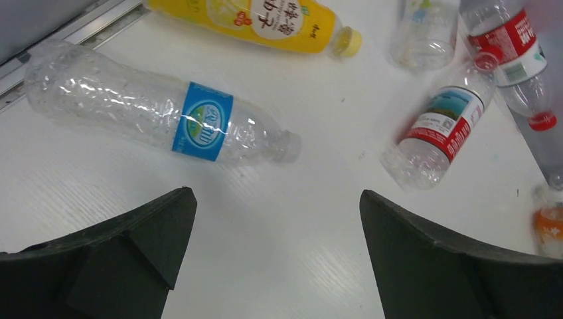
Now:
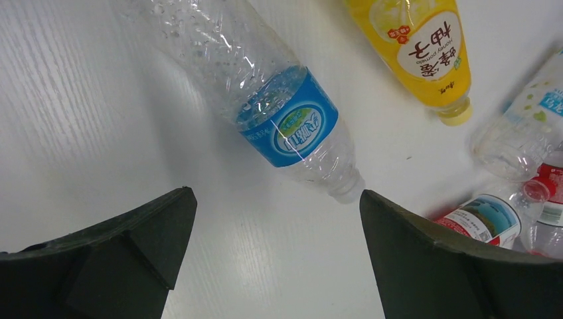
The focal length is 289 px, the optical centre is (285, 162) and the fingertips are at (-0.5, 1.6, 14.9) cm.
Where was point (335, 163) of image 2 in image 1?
[250, 133]
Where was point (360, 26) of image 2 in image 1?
[219, 31]
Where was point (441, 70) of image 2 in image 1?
[296, 23]
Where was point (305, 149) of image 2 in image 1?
[219, 135]
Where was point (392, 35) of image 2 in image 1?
[239, 23]
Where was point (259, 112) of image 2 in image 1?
[169, 129]
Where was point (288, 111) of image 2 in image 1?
[187, 116]
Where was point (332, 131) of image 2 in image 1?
[233, 111]
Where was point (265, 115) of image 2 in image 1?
[174, 128]
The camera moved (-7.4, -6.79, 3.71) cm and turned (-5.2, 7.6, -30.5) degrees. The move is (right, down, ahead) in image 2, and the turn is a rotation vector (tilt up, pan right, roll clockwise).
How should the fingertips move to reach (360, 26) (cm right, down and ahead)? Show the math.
Same point in image 1: (219, 31)
Lens distortion: small
Without the rotation = (219, 31) rotated by (5.2, -7.6, 30.5) degrees = (265, -32)
Shift in x = 265 - 360 = -95 px
Pixels from centre = 265 - 285 = -20 px
Depth = (focal length * move right - pixels from centre * move ahead) / shift = (289 * (-7.4) - (-20) * 3.71) / (-95) = (-2138.6 - (-74.2)) / (-95) = -2064.4 / (-95) = 21.7 cm
Right of the camera = (x - centre x) * depth / focal length = (360 - 285) * 21.7 / 289 = 5.6 cm
Down from the camera = (y - centre y) * depth / focal length = (26 - 162) * 21.7 / 289 = -10.2 cm
Offset = (right, down, depth) - fingertips = (5.6, -10.2, 21.7) - (-0.5, 1.6, 14.9) = (6.1, -11.8, 6.8) cm
Between the fingers? no
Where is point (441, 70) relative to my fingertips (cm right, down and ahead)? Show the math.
Same point in image 1: (296, 23)
Lens distortion: small
Without the rotation = (296, 23) rotated by (5.2, -7.6, 30.5) degrees = (338, 9)
Shift in x = 338 - 441 = -103 px
Pixels from centre = 338 - 285 = 53 px
Depth = (focal length * move right - pixels from centre * move ahead) / shift = (289 * (-7.4) - 53 * 3.71) / (-103) = (-2138.6 - 196.63) / (-103) = -2335.23 / (-103) = 22.7 cm
Right of the camera ~ 12.4 cm
Down from the camera ~ -7.3 cm
Offset = (right, down, depth) - fingertips = (12.4, -7.3, 22.7) - (-0.5, 1.6, 14.9) = (12.9, -8.9, 7.8) cm
Between the fingers? no
